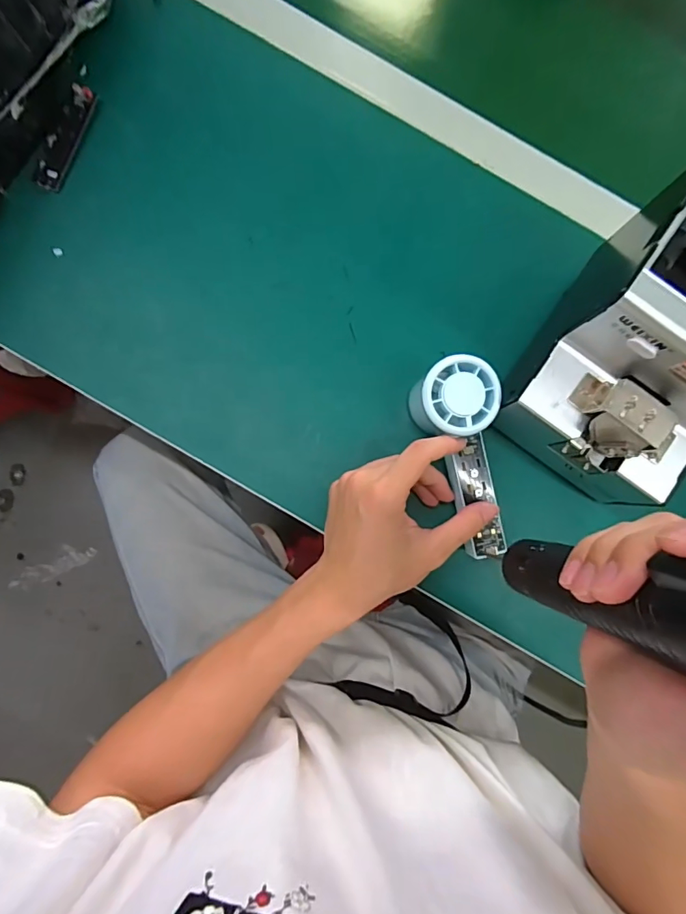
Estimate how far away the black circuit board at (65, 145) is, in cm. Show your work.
Endpoints: (89, 88), (42, 188)
Physical span ≈ 9.3 cm
Span in the image = √((89 − 42)² + (188 − 88)²) = 110 px
Focal length ≈ 470 px
Distance from the camera = focal length × physical span ÷ span in the image = 470 × 9.3 ÷ 110 = 39.7 cm
